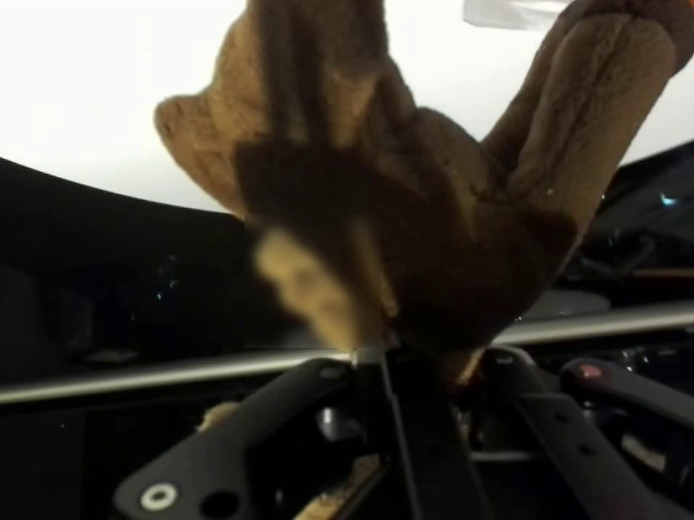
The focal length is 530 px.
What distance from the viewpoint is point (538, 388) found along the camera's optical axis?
114mm

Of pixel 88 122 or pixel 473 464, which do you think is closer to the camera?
pixel 473 464

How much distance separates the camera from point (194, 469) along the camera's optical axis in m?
0.09

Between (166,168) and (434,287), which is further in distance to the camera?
(166,168)

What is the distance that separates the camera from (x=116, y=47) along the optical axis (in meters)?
0.42

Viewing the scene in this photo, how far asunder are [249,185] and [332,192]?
20 millimetres

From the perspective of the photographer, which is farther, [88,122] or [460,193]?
[88,122]

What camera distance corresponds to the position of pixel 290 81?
0.372 feet

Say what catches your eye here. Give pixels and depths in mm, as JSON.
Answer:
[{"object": "brown plush animal", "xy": [434, 203], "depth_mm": 125}]

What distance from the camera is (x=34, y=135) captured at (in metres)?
0.52

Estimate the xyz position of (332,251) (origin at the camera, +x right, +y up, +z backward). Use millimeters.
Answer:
(-4, 2, -132)

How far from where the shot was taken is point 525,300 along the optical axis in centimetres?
13.2

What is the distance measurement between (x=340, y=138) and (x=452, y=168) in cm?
2.7

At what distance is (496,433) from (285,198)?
0.08 metres

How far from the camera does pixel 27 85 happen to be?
17.79 inches

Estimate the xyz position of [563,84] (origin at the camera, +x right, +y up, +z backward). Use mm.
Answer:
(48, 39, -119)

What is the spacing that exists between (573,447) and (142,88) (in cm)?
47.8

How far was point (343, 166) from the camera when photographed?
0.12m
